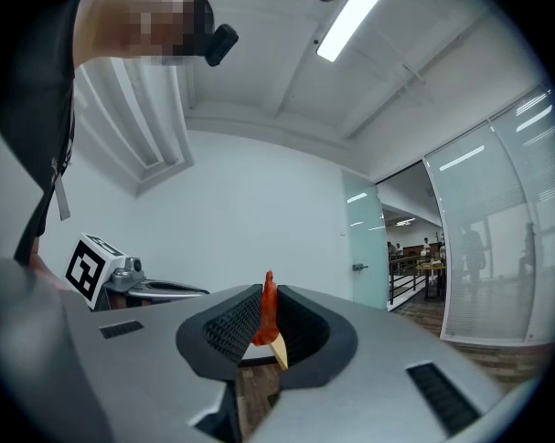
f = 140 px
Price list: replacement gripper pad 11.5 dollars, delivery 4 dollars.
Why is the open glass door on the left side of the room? The open glass door is actually on the right side of the view, not the left.
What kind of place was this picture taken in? It was taken indoors, in a room with white walls, glass partitions and a wood-look floor.
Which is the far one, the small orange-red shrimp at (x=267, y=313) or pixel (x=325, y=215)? pixel (x=325, y=215)
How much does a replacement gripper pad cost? A replacement gripper pad costs 11.5 dollars.
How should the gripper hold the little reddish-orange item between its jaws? It should squeeze gently and steadily, so the item neither slips out nor gets crushed.
